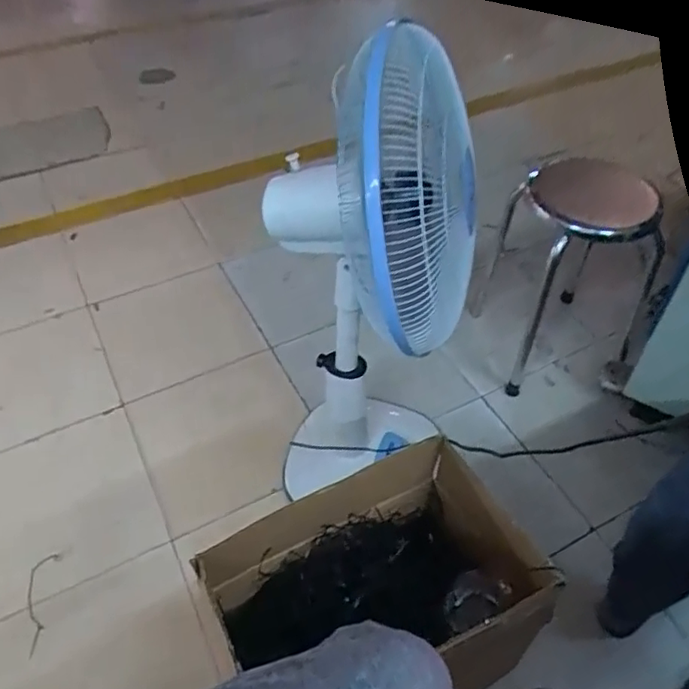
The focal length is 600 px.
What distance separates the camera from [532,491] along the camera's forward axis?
4.297 feet

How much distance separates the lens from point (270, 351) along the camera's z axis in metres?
1.636

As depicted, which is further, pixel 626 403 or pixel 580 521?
pixel 626 403

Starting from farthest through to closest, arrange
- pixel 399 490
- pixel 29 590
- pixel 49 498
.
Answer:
pixel 49 498 → pixel 29 590 → pixel 399 490

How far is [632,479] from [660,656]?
1.064 feet

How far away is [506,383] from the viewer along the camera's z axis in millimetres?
1516

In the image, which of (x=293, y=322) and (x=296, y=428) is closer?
(x=296, y=428)

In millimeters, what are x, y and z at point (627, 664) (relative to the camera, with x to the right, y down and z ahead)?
(516, 583, 1092)

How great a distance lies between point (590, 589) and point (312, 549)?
21.01 inches

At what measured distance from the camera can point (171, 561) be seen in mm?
1239

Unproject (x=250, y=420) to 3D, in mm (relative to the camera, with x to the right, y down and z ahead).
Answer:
(-241, 195, 1533)

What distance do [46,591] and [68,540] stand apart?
105 millimetres

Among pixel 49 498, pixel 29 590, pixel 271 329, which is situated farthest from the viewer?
pixel 271 329

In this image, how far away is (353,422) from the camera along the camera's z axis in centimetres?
121.8

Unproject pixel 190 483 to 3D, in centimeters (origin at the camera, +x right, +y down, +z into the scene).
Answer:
(-35.1, 31.6, 136.7)

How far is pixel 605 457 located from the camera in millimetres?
1247

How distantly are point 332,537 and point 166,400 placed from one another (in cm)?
68.2

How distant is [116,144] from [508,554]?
2.097 m

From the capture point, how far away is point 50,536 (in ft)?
4.207

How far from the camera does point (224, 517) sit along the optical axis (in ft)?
4.267

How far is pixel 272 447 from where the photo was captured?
1.456 m

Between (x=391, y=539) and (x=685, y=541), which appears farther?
(x=391, y=539)

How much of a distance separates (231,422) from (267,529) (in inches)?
25.39
